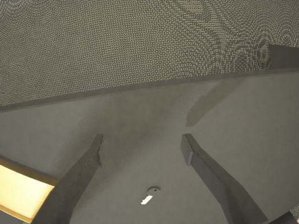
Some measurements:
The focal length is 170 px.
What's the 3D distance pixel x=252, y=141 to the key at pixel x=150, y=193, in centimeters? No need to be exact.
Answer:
About 17 cm.
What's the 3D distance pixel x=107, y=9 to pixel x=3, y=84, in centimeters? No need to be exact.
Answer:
About 82 cm.
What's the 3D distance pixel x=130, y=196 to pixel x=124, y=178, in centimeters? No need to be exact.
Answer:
About 4 cm.
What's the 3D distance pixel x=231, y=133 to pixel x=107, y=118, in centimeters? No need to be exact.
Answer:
About 16 cm.
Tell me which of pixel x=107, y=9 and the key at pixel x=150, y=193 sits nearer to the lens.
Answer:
The key at pixel x=150, y=193.
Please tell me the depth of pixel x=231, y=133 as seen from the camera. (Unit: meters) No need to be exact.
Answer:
About 0.21 m.
